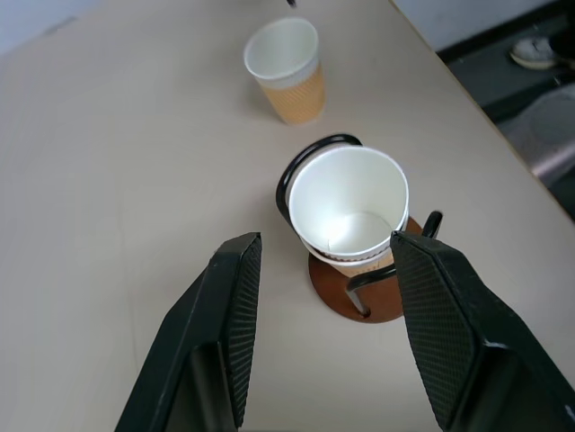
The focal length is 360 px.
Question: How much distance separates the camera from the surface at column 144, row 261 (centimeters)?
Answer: 37.8

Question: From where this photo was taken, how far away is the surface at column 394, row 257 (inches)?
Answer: 4.1

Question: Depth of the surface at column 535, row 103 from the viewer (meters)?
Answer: 0.427

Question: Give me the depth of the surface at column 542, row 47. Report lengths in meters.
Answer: 0.977

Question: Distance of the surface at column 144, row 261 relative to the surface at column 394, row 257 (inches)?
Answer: 13.0

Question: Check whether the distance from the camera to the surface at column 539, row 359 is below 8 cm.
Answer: yep

